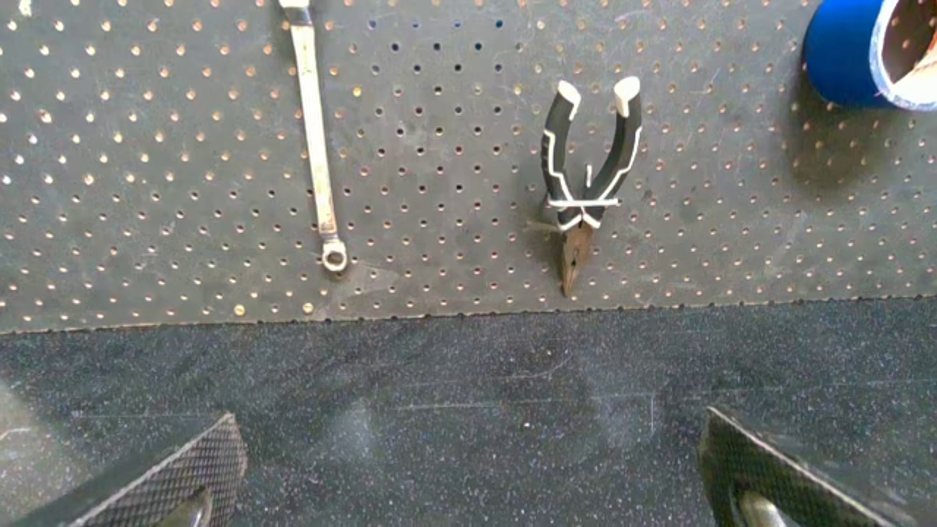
Is the blue tape roll @ [857, 53] within a radius of 70 cm around the gripper fingertips? Yes or no?

yes

how far should the hand go to the side and up or down to be in front of the wrench @ [312, 132]

10.8 cm left / 1.5 cm up

Tell me the sideways offset of the pegboard @ [176, 220] relative to the end effector.

21.3 cm left

Determine if the end effector, advanced 55 cm along its pointing direction, would still be short of the pegboard @ [176, 220]. Yes or no?

no

